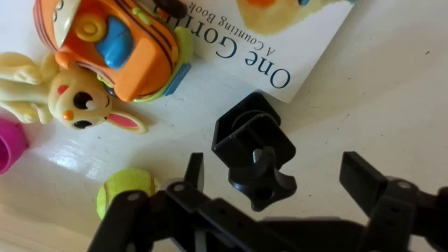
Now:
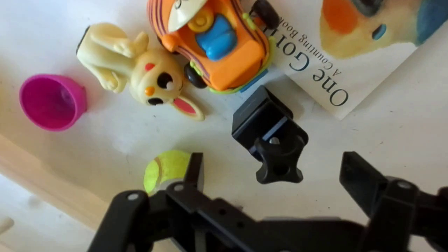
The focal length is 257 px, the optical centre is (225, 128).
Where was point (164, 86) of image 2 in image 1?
[84, 107]
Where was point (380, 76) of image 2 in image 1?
[320, 44]
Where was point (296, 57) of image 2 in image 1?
[221, 43]
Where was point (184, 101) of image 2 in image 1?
[122, 116]
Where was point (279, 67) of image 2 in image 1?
[205, 58]
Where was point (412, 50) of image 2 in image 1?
[348, 7]
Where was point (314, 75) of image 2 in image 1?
[246, 59]
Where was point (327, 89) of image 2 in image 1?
[264, 72]
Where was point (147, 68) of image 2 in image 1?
[59, 92]
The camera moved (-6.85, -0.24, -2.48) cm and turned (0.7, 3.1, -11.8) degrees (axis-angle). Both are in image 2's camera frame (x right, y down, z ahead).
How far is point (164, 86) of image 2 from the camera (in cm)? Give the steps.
In image 1: (84, 107)
Lens distortion: small
Without the rotation = (84, 107) rotated by (-0.7, -3.1, 11.8) degrees = (73, 79)
Shift in x = 73 - 164 = -91 px
Pixels from centre = 73 - 225 = -152 px
Depth = (focal length * move right - pixels from centre * move ahead) / shift = (257 * (-6.85) - (-152) * (-2.48)) / (-91) = (-1760.45 - 376.96) / (-91) = -2137.41 / (-91) = 23.5 cm
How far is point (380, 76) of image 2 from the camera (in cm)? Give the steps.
In image 1: (320, 44)
Lens distortion: small
Without the rotation = (320, 44) rotated by (-0.7, -3.1, 11.8) degrees = (319, 68)
Shift in x = 319 - 380 = -61 px
Pixels from centre = 319 - 225 = 94 px
Depth = (focal length * move right - pixels from centre * move ahead) / shift = (257 * (-6.85) - 94 * (-2.48)) / (-61) = (-1760.45 - (-233.12)) / (-61) = -1527.33 / (-61) = 25.0 cm
